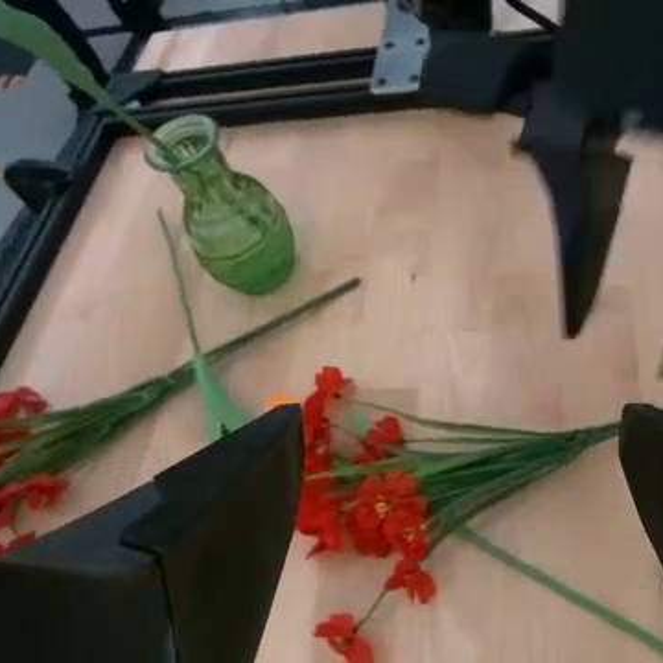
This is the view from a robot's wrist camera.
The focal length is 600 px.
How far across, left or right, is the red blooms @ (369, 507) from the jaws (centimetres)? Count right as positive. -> -3.2
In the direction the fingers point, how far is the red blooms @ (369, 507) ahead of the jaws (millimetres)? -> 176
